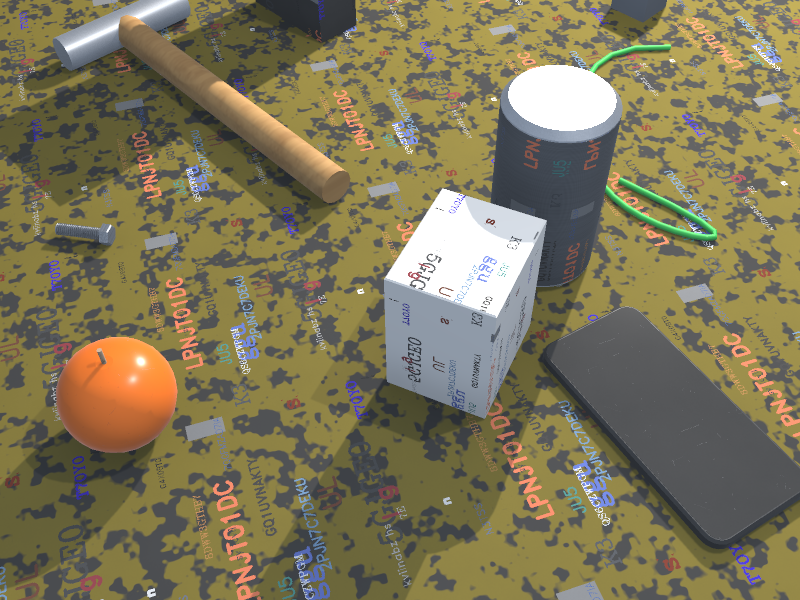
Operator: Check if the phone @ (675, 426) is closer to camera than the bolt @ (80, 231). True or false?
Robot: true
Operator: Estimate the distance between the camera and pixel (726, 596). Answer in millimetres. Answer in a sentence.
Robot: The z-distance from the camera to pixel (726, 596) is 438mm.
Operator: What is the true 3D distance from the hammer @ (200, 87) to pixel (726, 596) in millimetres? Answer in a sentence.
Robot: The actual distance between the hammer @ (200, 87) and pixel (726, 596) is close to 481mm.
Operator: Kindly provide the distance between the bolt @ (80, 231) and the can @ (557, 160). Answer in millimetres. Answer in a sentence.
Robot: The segment joining the bolt @ (80, 231) and the can @ (557, 160) has a length of 309mm.
